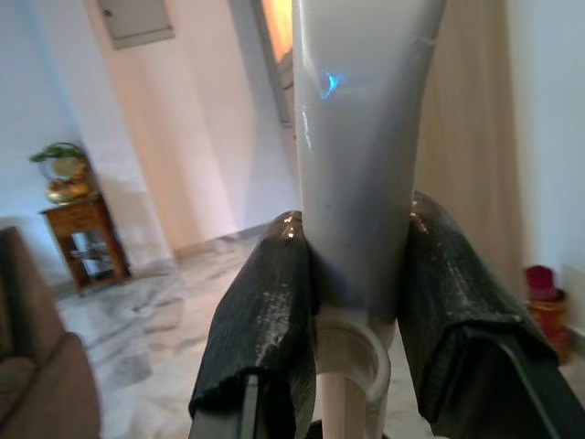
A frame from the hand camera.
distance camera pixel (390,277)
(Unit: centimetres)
7.2
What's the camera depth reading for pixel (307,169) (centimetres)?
6.8
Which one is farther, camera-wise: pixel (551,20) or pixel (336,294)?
pixel (551,20)
